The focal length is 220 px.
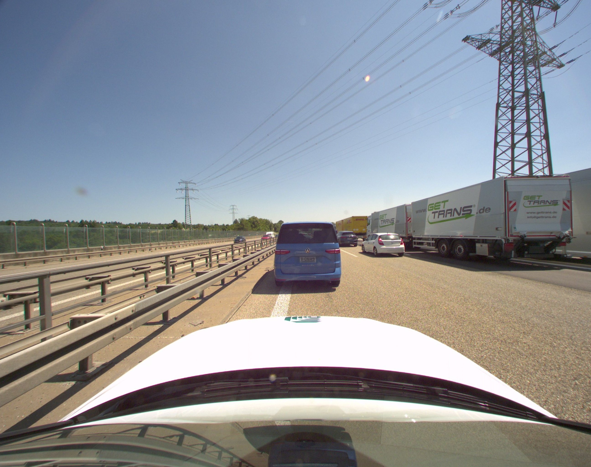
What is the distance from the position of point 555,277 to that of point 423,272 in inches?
144

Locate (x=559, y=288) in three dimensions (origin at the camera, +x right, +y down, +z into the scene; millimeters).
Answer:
(6626, 1418, 5638)

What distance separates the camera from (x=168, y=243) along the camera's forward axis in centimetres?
3918

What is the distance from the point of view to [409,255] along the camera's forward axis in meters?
14.2

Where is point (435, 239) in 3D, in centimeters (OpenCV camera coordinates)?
(842, 44, 1374)

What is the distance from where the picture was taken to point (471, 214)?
10590 mm

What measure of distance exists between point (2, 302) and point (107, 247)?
30.2 m

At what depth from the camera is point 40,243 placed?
20353mm

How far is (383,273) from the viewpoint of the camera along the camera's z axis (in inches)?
319

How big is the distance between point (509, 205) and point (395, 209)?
1044cm

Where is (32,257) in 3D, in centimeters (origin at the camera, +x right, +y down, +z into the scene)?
(-2224, 210, 1844)

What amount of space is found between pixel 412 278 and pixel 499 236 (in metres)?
5.07

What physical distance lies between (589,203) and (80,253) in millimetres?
36801

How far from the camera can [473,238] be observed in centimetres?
1121

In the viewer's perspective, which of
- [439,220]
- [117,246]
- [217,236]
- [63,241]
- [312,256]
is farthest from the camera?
[217,236]

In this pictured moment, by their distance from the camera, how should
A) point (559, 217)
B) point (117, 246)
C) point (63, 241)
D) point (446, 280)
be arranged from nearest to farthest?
1. point (446, 280)
2. point (559, 217)
3. point (63, 241)
4. point (117, 246)

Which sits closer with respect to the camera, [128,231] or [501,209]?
[501,209]

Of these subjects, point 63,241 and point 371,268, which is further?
point 63,241

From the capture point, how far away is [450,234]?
1196cm

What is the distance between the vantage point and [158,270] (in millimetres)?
7361

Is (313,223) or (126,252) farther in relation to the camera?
(126,252)

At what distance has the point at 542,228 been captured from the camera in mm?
8557

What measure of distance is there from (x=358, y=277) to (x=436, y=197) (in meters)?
9.22
